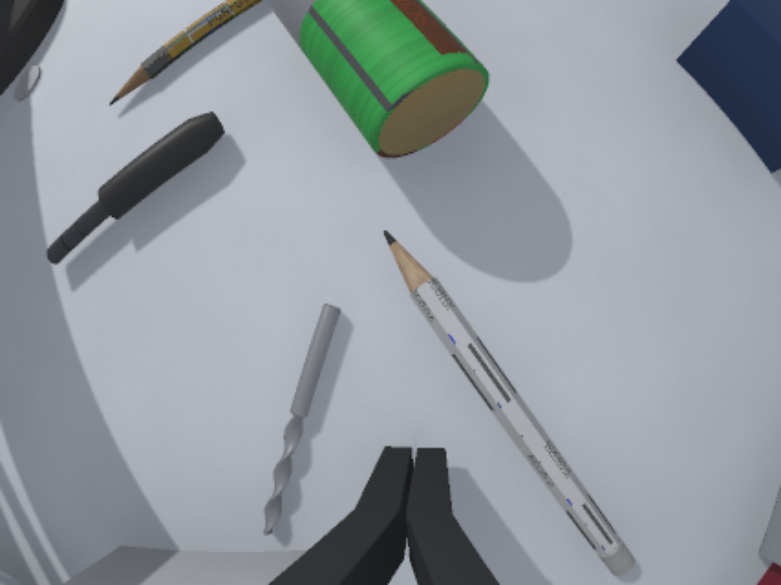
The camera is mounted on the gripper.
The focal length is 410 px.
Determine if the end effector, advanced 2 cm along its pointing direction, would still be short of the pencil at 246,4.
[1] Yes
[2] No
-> [1] Yes
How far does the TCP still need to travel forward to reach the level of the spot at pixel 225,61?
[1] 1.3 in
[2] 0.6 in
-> [1] 1.3 in
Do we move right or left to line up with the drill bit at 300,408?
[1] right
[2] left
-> [2] left
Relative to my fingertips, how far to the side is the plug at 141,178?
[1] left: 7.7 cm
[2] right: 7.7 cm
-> [1] left: 7.7 cm
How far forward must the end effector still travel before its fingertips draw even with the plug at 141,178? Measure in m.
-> 0.008 m.
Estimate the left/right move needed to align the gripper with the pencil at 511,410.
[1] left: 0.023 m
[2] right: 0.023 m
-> [2] right: 0.023 m
